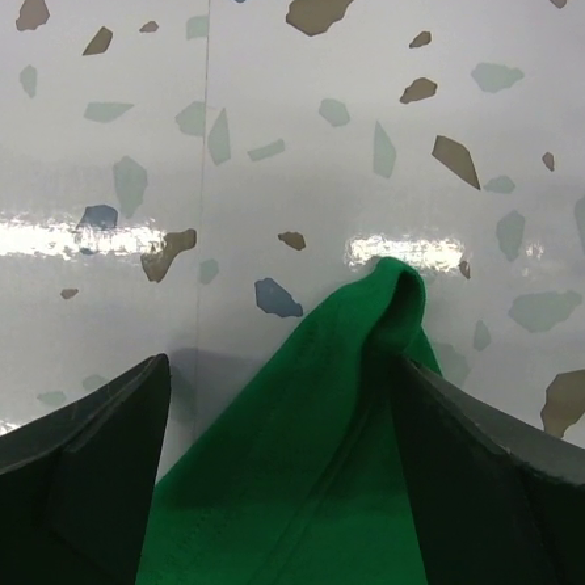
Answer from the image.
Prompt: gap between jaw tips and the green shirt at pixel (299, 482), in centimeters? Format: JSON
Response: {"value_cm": 3.5}

